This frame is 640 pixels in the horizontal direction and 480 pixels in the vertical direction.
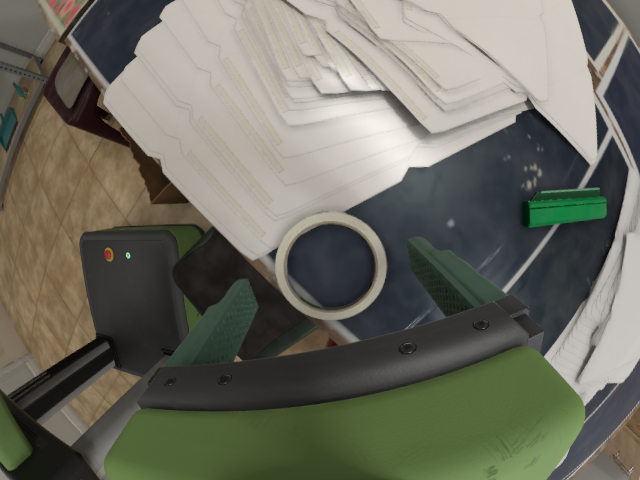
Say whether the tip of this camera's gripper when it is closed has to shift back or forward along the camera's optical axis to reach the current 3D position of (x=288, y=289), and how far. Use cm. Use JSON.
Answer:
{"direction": "forward", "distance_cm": 5.0}

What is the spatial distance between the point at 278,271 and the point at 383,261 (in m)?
0.089

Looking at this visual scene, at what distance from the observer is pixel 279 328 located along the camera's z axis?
1.719 ft

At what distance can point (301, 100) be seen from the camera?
0.211 meters

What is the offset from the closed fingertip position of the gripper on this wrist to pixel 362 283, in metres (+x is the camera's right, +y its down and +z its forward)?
(0.031, 0.014, 0.052)

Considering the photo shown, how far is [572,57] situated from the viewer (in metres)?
0.180

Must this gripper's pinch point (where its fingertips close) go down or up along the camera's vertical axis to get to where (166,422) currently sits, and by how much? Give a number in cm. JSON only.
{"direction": "down", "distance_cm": 2.2}

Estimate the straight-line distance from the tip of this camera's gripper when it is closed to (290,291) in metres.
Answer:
0.063

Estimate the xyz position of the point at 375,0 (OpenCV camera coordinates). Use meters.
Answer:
(0.051, -0.219, 0.180)

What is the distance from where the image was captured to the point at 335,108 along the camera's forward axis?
0.212 m

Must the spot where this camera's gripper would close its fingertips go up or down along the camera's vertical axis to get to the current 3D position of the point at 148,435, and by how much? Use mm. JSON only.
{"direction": "down", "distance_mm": 24}

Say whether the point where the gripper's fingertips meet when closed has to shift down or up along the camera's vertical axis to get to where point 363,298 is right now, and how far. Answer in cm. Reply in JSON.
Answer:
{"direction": "down", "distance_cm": 2.6}

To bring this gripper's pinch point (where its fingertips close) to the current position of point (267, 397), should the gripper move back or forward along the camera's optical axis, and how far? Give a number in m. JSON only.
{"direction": "back", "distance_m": 0.126}

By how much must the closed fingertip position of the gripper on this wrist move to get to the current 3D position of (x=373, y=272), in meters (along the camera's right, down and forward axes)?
(0.040, 0.004, 0.050)

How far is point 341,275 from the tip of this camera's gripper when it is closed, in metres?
0.054

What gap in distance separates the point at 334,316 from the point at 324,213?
90mm

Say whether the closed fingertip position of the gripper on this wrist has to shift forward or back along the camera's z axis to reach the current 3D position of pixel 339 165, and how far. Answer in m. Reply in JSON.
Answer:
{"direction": "forward", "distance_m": 0.037}

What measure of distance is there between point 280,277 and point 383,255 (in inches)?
3.52

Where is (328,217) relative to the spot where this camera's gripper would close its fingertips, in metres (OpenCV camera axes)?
(0.000, -0.042, 0.039)

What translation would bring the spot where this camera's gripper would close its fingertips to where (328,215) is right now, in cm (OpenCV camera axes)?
(0.0, -4.4, 3.8)
